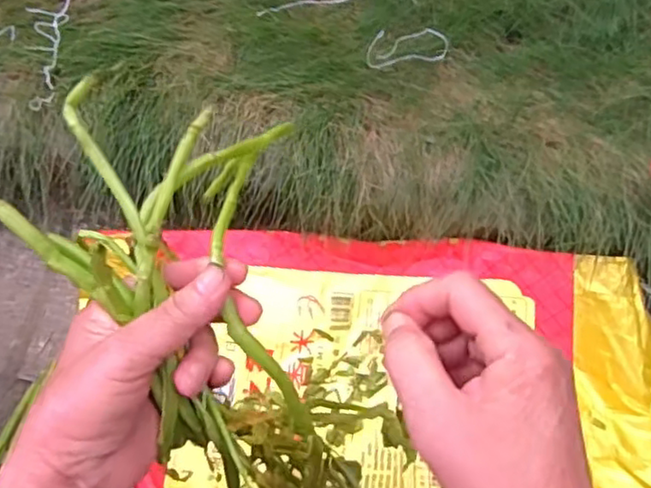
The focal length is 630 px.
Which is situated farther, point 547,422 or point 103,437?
point 103,437

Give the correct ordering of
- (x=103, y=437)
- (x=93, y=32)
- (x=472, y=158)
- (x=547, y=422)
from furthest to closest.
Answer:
(x=93, y=32) → (x=472, y=158) → (x=103, y=437) → (x=547, y=422)

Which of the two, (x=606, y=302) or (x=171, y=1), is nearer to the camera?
(x=606, y=302)

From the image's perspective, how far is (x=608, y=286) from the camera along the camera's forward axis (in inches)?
29.00

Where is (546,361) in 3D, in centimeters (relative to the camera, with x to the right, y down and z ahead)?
(9.3, 4.8, 27.4)

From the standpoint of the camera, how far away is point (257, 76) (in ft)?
2.64

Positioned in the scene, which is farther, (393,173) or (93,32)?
(93,32)

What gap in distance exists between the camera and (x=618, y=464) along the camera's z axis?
736 millimetres

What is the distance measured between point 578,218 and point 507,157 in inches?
4.08

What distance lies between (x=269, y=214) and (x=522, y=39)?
442mm

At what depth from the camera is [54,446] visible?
290 mm

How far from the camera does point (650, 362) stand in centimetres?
75.4

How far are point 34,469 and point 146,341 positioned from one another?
0.229 ft

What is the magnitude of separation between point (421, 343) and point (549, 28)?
0.73 m

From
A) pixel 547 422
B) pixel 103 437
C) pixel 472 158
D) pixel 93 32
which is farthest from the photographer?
pixel 93 32

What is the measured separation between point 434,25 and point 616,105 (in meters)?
0.26

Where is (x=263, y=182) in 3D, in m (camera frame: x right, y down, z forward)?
(-0.075, -0.075, 0.747)

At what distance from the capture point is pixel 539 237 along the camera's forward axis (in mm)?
735

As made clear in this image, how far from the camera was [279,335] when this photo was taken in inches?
31.03

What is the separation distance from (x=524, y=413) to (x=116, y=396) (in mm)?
179

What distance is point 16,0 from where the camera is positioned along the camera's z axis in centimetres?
90.1

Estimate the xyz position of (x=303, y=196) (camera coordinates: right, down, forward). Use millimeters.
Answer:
(-26, -58, 738)

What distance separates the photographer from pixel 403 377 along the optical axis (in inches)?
11.27
